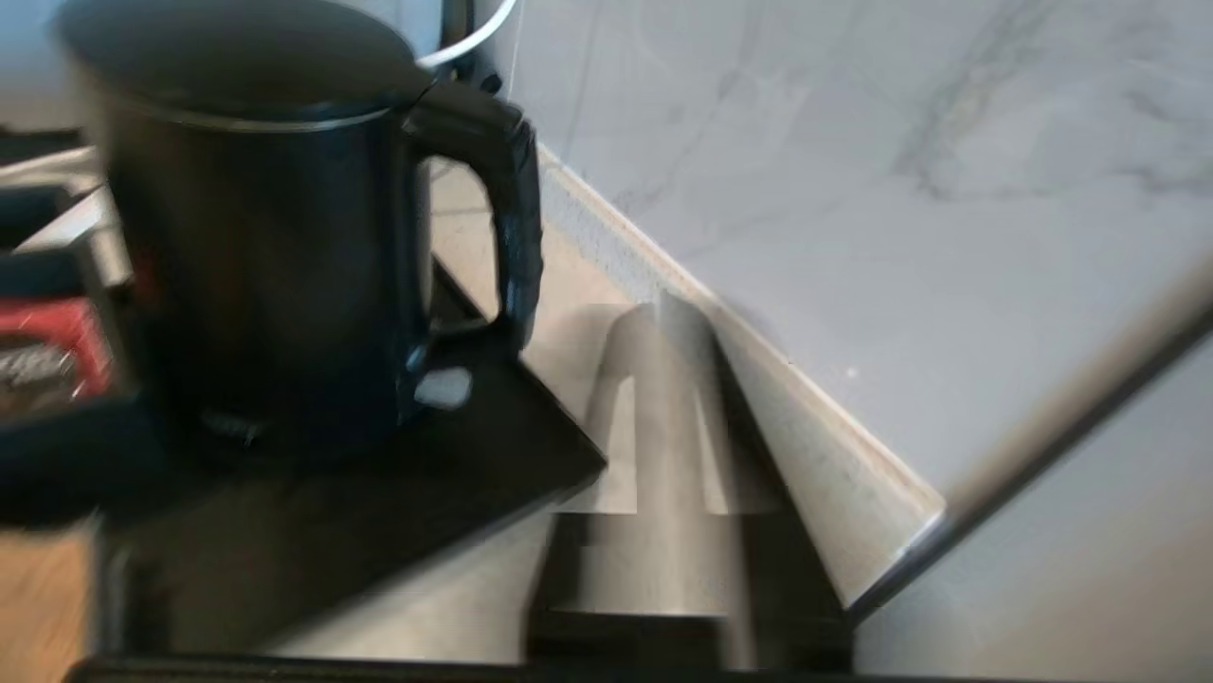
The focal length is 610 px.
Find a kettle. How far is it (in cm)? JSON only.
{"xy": [271, 119], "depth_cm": 20.0}
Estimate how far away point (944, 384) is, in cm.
31.3
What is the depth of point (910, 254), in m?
0.308
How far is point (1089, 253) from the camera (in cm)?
24.7
